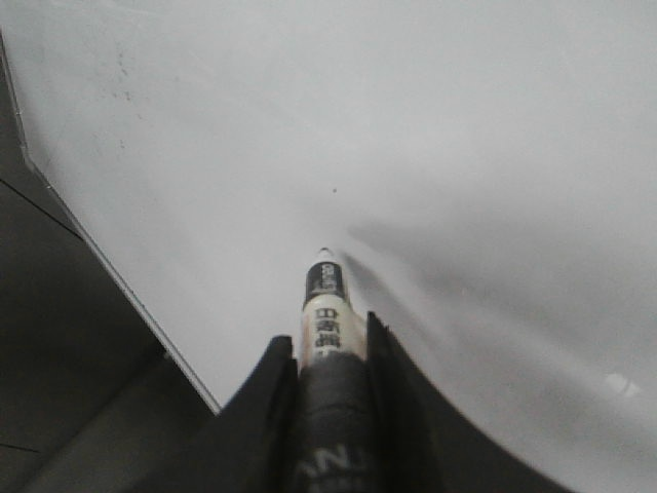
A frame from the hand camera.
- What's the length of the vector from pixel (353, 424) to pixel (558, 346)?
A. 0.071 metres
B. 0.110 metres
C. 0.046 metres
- B
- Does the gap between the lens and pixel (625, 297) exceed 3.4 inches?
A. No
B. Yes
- B
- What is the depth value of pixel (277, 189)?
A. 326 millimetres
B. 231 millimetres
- B
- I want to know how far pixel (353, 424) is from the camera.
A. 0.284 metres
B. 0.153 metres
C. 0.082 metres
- C
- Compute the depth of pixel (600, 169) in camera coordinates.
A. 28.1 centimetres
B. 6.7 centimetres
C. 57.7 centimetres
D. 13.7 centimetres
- D
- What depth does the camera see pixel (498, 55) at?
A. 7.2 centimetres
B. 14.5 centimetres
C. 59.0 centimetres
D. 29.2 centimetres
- B
